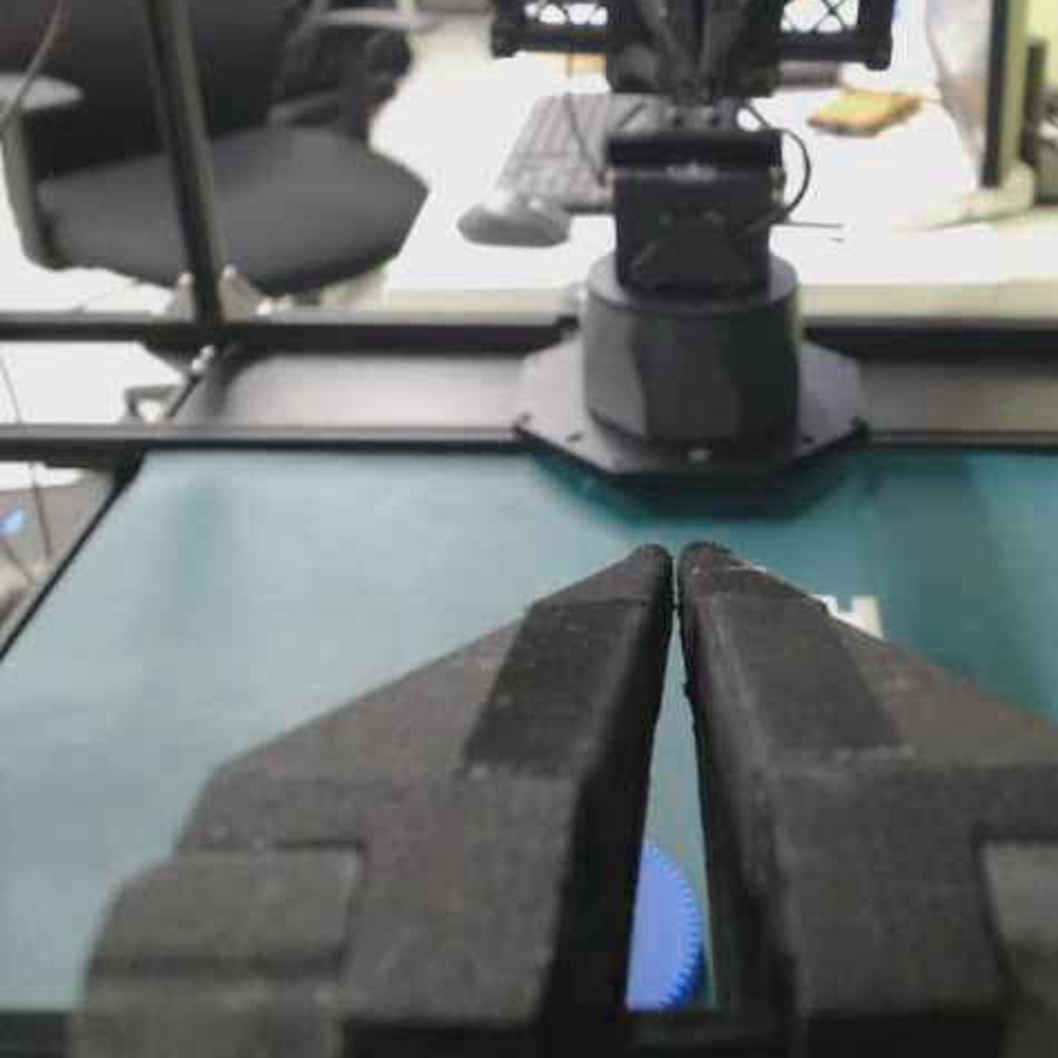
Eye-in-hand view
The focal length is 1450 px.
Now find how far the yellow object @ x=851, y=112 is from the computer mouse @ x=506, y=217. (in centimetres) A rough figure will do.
~42 centimeters

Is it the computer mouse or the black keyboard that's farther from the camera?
That's the black keyboard.

